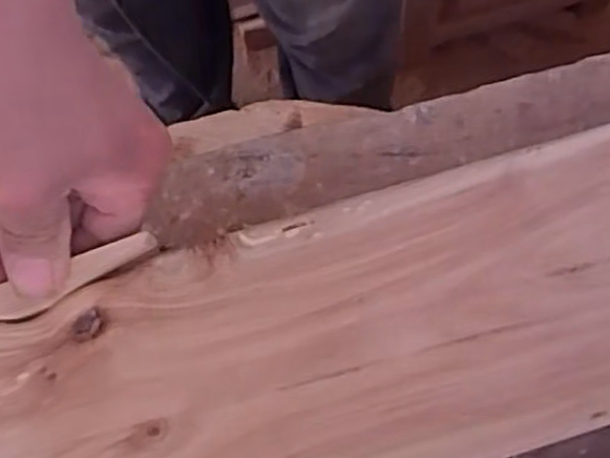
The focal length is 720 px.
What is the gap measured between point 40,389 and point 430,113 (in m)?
0.242

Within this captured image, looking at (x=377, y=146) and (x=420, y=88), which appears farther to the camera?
(x=420, y=88)

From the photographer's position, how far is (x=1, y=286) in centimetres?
28.6

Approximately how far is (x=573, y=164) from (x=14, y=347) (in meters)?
0.243

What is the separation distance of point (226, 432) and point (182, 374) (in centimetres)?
2.8

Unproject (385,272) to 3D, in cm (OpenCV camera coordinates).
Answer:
(3.3, 1.8, 29.3)

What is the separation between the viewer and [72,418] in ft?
0.898

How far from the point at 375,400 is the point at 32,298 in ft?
0.451

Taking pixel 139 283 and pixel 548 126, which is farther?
pixel 548 126

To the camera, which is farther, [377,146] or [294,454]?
[377,146]

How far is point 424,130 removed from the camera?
0.393 meters

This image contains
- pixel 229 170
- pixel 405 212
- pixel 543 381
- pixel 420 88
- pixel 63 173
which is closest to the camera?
pixel 63 173

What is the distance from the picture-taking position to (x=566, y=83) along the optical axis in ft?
1.314

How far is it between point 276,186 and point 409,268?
0.363 ft

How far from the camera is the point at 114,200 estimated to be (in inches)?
11.00

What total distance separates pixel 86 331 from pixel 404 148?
0.192 metres

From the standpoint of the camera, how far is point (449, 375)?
27.5 centimetres

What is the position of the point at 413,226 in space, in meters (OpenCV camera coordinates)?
(0.046, -0.001, 0.303)

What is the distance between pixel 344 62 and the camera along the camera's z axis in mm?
742

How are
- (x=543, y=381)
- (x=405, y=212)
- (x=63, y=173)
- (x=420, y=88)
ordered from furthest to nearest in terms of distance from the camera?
(x=420, y=88) → (x=405, y=212) → (x=543, y=381) → (x=63, y=173)

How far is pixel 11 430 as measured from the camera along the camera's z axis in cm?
27.4

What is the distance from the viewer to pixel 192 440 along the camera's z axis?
0.269 metres

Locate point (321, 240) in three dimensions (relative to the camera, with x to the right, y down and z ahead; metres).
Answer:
(0.007, 0.005, 0.297)
